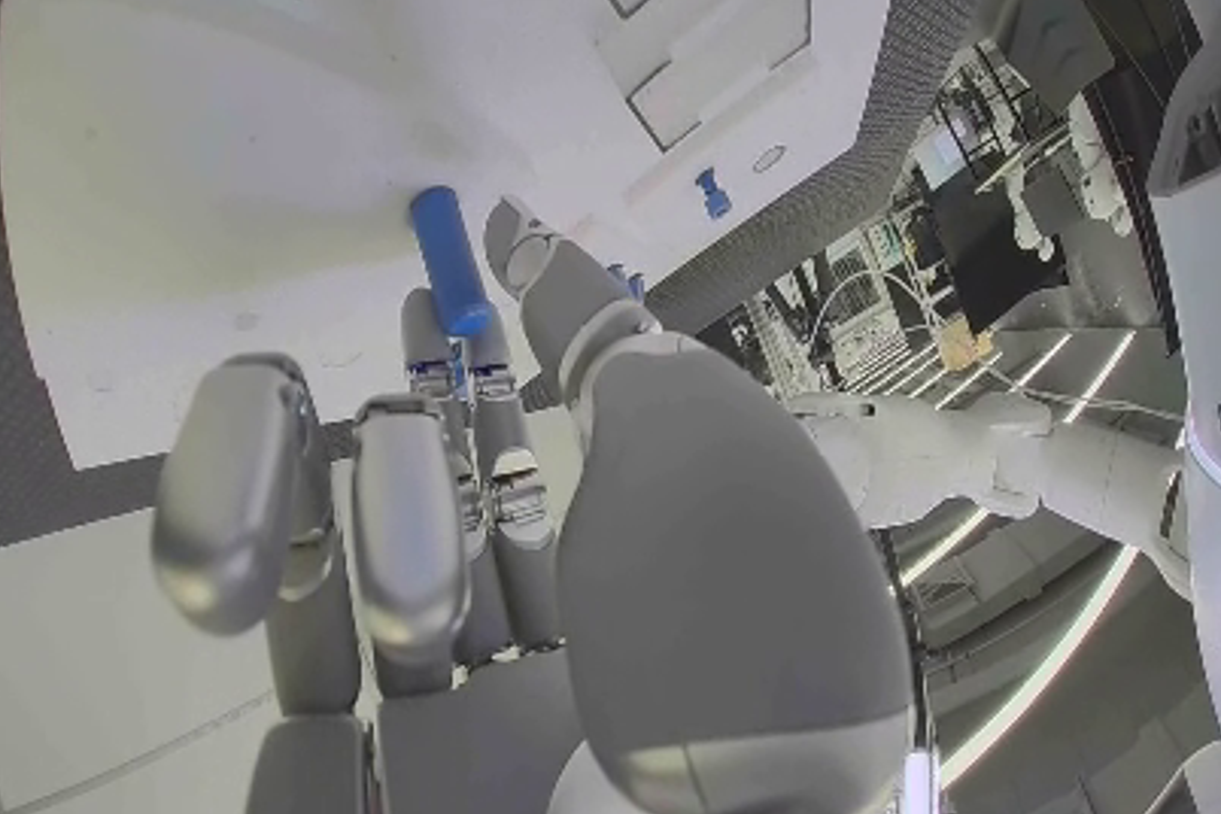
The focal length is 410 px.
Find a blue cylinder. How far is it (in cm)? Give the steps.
Location: (463, 308)
Endpoints: (425, 189), (471, 334)
Apparent size = sqrt((471 - 425)^2 + (334 - 189)^2) = 152 px
Actual size ≈ 4.4 cm
Depth = focal length * actual size / apparent size = 410 * 4.4 / 152 = 11.9 cm
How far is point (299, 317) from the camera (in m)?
0.142
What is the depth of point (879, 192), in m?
0.449
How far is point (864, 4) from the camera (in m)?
0.127
